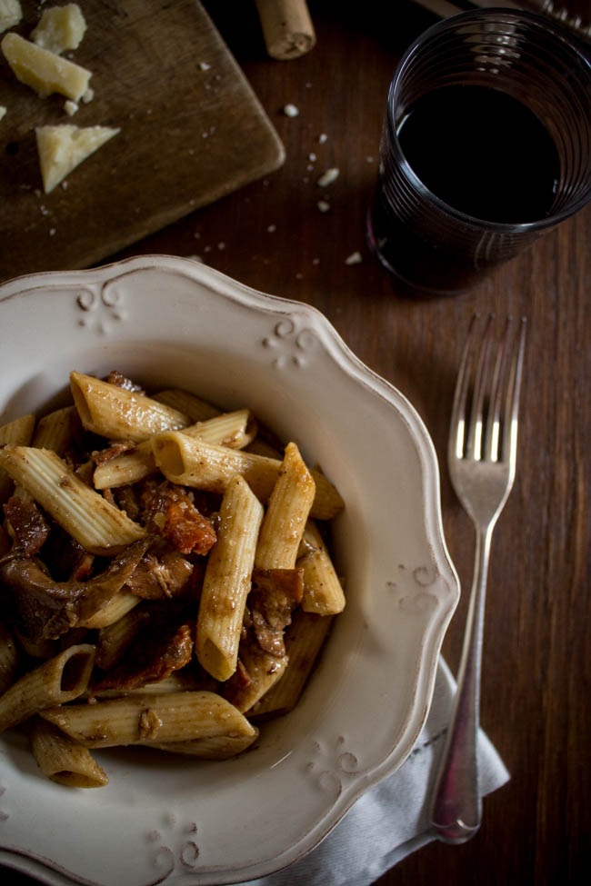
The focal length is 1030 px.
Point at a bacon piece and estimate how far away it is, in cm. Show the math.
Location: (150, 659)
Edge pixels: (95, 691), (191, 633)
Size in the image = sqrt((191 - 95)**2 + (691 - 633)**2) = 112 px
Actual size ~ 3.1 cm
Depth = focal length * actual size / size in the image = 1030 * 3.1 / 112 = 28.5 cm
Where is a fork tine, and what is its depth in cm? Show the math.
Location: (514, 399)
Edge pixels: (512, 470), (523, 317)
Size in the image = sqrt((523 - 512)**2 + (470 - 317)**2) = 153 px
Actual size ~ 5.2 cm
Depth = focal length * actual size / size in the image = 1030 * 5.2 / 153 = 35.0 cm
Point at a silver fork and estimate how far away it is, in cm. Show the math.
Location: (485, 504)
Edge pixels: (453, 842), (493, 319)
Size in the image = sqrt((493 - 453)**2 + (842 - 319)**2) = 525 px
Actual size ~ 17.7 cm
Depth = focal length * actual size / size in the image = 1030 * 17.7 / 525 = 34.7 cm
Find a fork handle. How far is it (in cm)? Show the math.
Location: (464, 721)
Edge pixels: (453, 841), (483, 528)
Size in the image = sqrt((483 - 453)**2 + (841 - 528)**2) = 314 px
Actual size ~ 10.3 cm
Depth = focal length * actual size / size in the image = 1030 * 10.3 / 314 = 33.8 cm
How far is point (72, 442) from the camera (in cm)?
30.1
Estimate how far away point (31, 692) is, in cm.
27.2
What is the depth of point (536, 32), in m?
0.323
